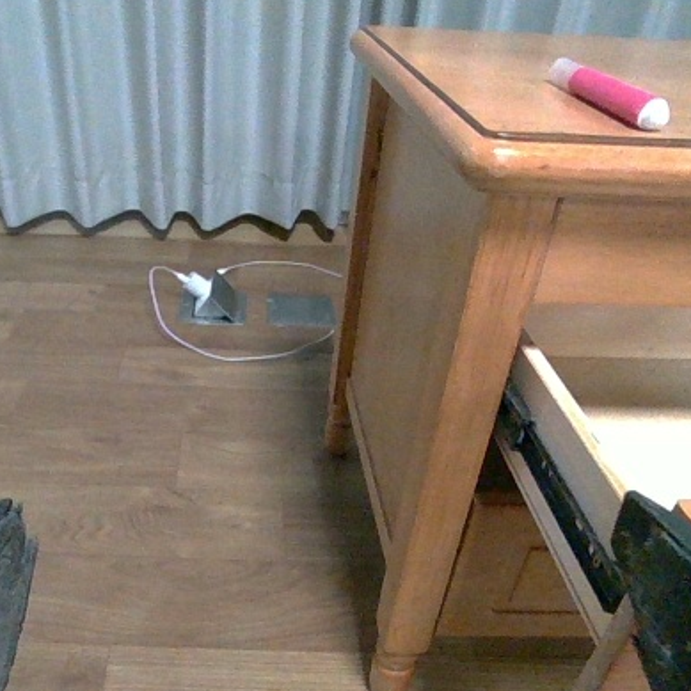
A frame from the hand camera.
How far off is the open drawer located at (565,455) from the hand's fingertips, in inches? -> 12.7
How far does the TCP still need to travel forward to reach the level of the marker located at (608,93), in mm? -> 337
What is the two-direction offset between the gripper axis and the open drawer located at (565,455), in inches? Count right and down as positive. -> 6.4, 6.1
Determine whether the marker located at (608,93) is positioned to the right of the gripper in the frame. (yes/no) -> yes
